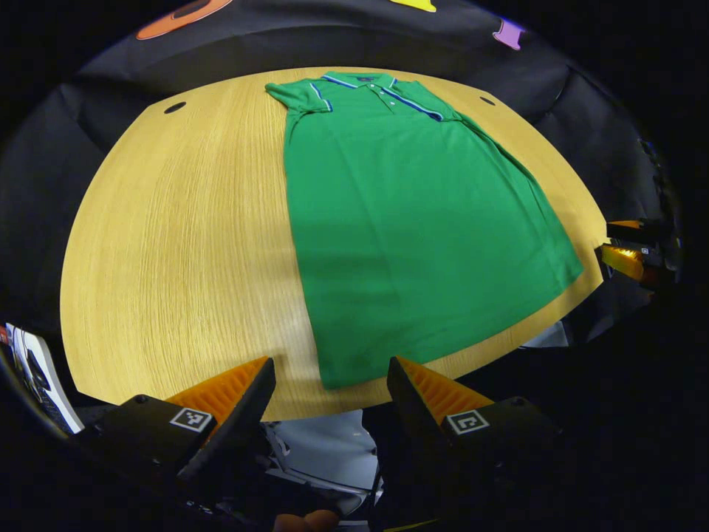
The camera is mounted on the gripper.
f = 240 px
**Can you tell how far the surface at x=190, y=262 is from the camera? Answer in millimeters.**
About 180 mm

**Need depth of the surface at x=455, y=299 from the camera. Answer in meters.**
About 0.205 m

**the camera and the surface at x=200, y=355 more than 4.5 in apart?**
Yes

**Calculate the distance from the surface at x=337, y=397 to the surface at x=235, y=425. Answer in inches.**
About 4.5 in

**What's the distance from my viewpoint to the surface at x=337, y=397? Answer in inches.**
About 6.5 in

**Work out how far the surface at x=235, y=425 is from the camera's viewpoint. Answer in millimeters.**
About 67 mm

